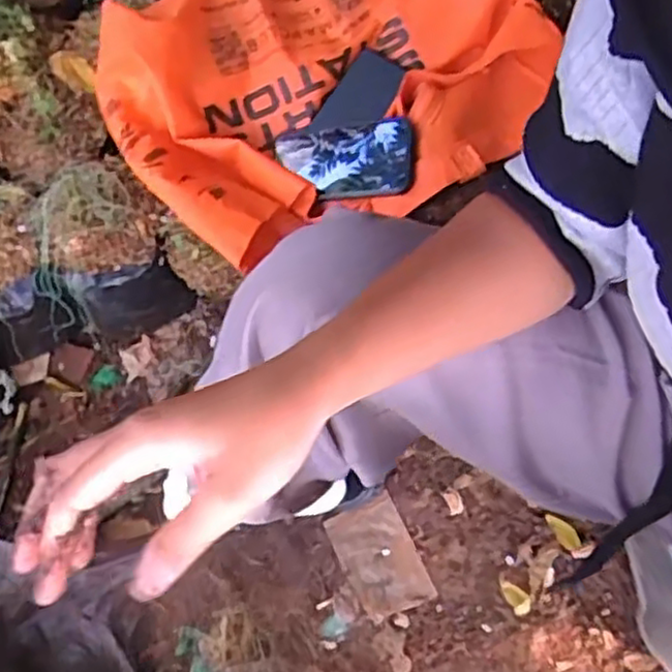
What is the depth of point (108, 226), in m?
0.764
